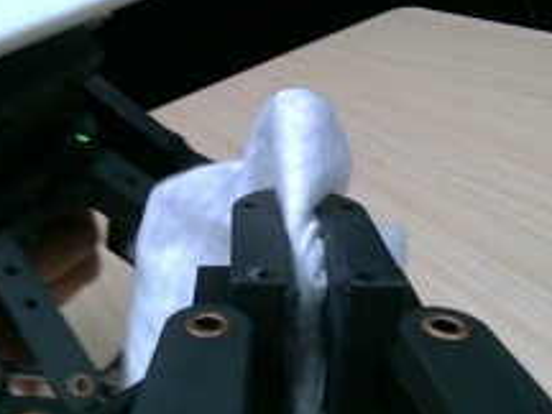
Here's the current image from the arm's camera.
(1) Range to the white tissue located at (297, 159)? Give it in millimetres.
Solution: 112 millimeters
(2) Please identify which of pixel (364, 295) and pixel (397, 14) is nearest the camera.
Solution: Pixel (364, 295)
(3) the depth at pixel (361, 399)? Give it in millimetres.
Solution: 80 millimeters
(4) Pixel (3, 318) vs pixel (341, 251): is the first one farther from the camera?
Solution: Yes
